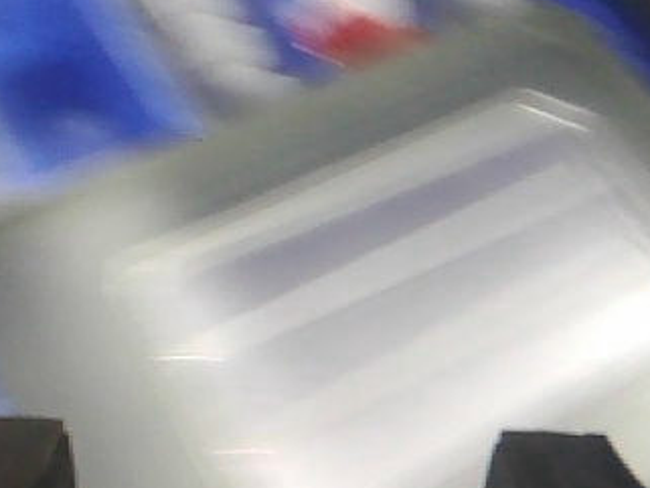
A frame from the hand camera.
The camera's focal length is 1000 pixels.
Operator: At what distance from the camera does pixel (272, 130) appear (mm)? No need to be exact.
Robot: The distance between the lens and pixel (272, 130) is 454 mm.
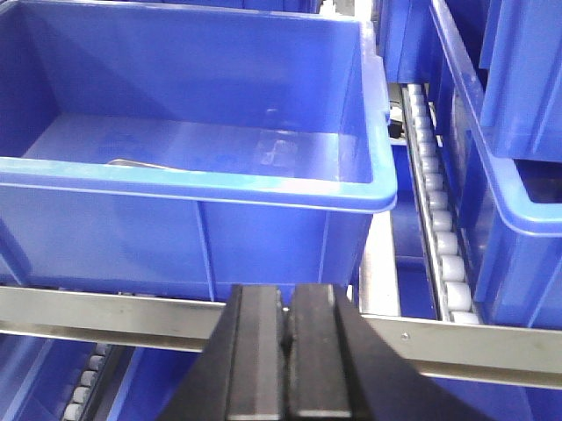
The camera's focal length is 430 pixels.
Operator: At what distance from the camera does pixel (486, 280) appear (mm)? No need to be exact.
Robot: The distance between the lens and pixel (486, 280) is 414 mm.
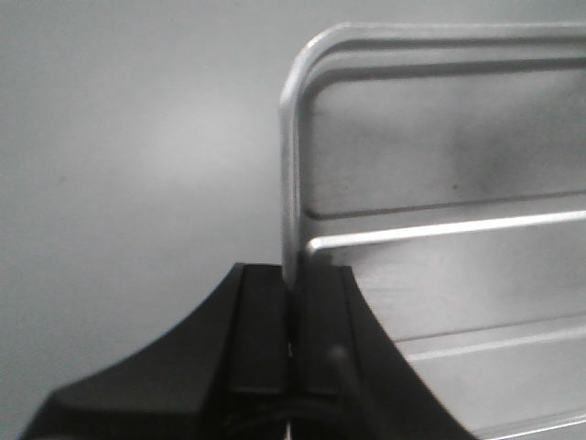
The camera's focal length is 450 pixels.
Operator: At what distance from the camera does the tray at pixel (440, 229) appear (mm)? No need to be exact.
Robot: The distance between the lens and the tray at pixel (440, 229) is 166 mm.
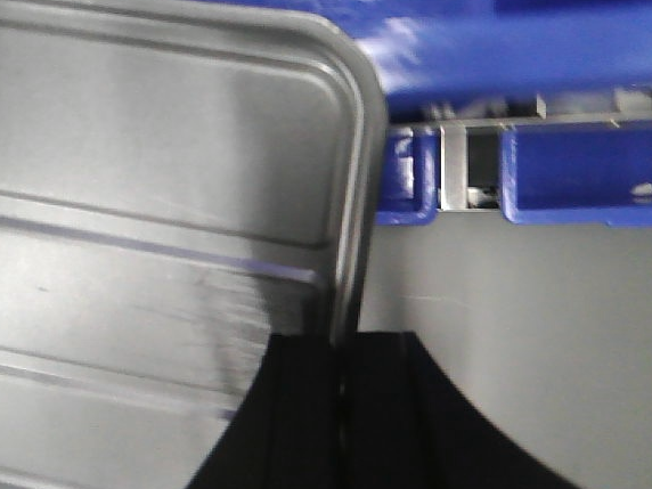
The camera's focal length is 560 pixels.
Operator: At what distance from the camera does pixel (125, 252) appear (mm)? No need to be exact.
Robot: The distance between the lens and pixel (125, 252) is 133 mm.
